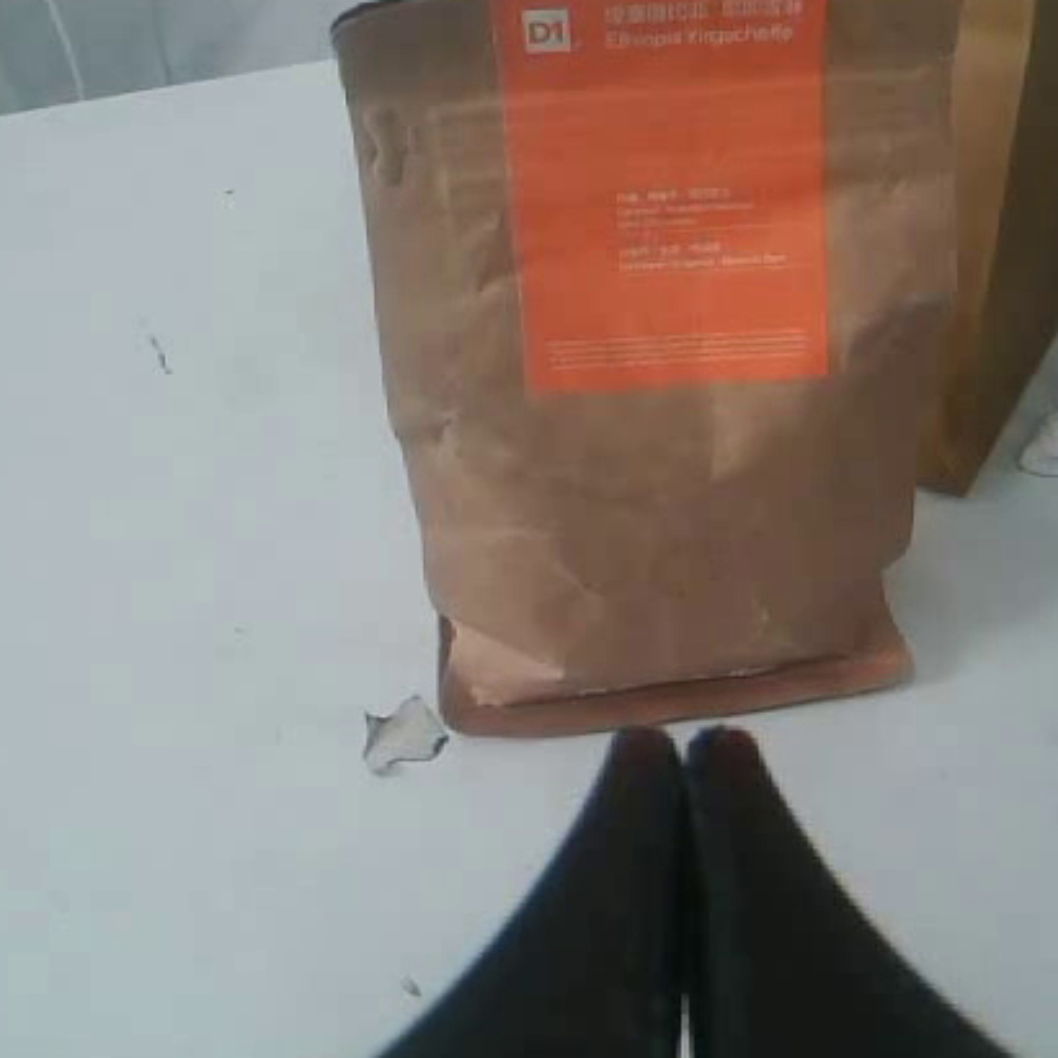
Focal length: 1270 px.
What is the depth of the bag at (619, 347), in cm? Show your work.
Physical size ≈ 12.4 cm
Edge pixels: (384, 374), (946, 310)
Size in pixels = √((946 − 384)² + (374 − 310)²) = 566 px
Distance from the camera = focal length × physical size / size in pixels = 1270 × 12.4 / 566 = 27.8 cm
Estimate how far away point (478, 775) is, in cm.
31.4
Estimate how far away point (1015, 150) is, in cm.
33.2
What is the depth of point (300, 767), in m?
0.316
